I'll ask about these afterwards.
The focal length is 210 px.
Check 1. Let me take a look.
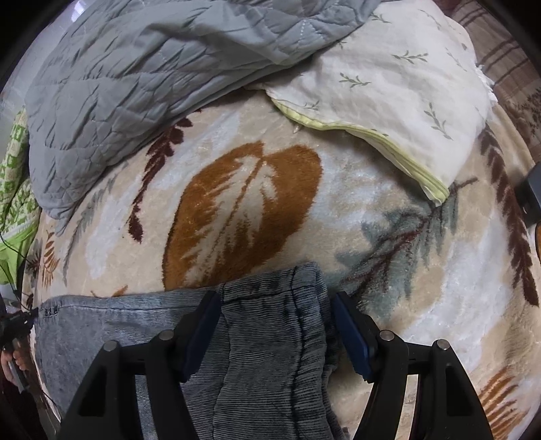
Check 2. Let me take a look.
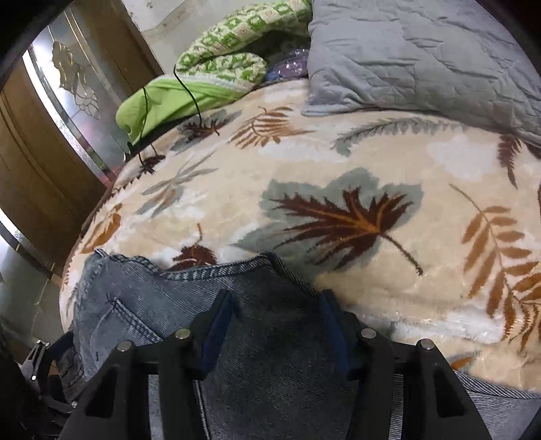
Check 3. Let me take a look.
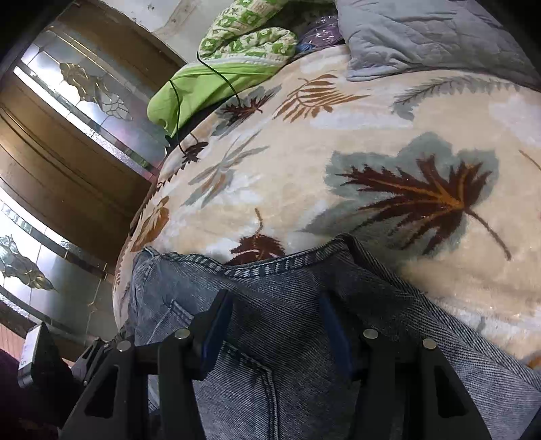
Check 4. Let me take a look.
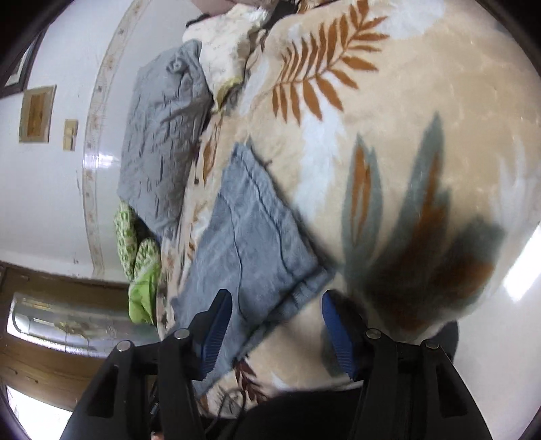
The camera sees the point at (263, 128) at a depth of 20.3 cm.
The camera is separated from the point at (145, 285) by 79.2 cm.
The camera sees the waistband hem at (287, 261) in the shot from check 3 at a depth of 13.0 cm.
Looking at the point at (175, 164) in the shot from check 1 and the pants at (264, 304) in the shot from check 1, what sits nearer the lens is the pants at (264, 304) in the shot from check 1.
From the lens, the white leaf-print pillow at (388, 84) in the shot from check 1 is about 9.9 cm away.
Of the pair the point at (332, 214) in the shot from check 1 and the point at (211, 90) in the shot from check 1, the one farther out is the point at (211, 90) in the shot from check 1.
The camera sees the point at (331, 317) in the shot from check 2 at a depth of 8.9 cm.
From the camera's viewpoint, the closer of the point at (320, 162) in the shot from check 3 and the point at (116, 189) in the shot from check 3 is the point at (320, 162) in the shot from check 3.
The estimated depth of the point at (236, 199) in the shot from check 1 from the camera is 16.4 cm.
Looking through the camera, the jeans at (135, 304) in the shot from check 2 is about 13.7 cm away.
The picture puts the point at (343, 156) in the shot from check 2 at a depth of 21.2 cm.
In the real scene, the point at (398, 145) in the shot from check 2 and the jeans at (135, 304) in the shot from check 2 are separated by 31.5 cm, point to point.
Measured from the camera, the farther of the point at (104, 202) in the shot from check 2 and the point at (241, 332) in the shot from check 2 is the point at (104, 202) in the shot from check 2.
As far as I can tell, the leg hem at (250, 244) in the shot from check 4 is 17.6 cm from the camera.
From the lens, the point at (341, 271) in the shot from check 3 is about 10.8 cm away.
